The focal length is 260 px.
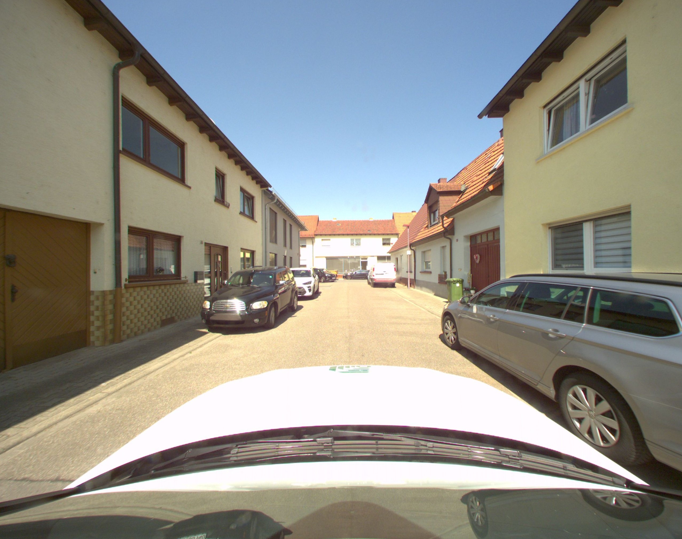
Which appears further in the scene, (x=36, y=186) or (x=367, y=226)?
(x=367, y=226)

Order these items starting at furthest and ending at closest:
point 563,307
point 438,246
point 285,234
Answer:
1. point 285,234
2. point 438,246
3. point 563,307

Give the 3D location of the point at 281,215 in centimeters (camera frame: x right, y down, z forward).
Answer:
(-447, -401, 1952)

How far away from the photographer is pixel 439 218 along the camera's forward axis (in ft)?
46.4

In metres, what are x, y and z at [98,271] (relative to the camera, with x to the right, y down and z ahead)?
(-4.95, 0.05, 5.40)

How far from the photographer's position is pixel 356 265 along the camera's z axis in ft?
139

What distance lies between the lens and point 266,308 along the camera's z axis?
6555 mm

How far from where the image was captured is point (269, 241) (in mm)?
16355

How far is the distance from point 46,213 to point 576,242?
397 inches

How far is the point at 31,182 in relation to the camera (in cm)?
417

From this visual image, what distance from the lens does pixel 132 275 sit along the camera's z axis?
20.7ft

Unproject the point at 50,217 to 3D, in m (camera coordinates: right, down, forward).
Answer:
(-5.00, -0.89, 4.57)

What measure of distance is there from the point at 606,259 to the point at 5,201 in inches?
403

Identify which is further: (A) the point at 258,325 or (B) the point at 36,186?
(A) the point at 258,325

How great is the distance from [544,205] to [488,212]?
2.54m

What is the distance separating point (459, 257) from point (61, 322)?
476 inches

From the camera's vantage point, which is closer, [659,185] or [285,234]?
[659,185]

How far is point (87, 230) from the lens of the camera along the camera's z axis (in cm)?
532

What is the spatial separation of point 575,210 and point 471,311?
370 cm

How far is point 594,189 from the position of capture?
4928 mm

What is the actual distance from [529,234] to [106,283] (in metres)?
9.93

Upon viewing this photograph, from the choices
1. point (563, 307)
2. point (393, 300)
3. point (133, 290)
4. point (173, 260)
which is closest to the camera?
point (563, 307)

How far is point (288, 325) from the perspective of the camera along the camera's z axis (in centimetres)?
711
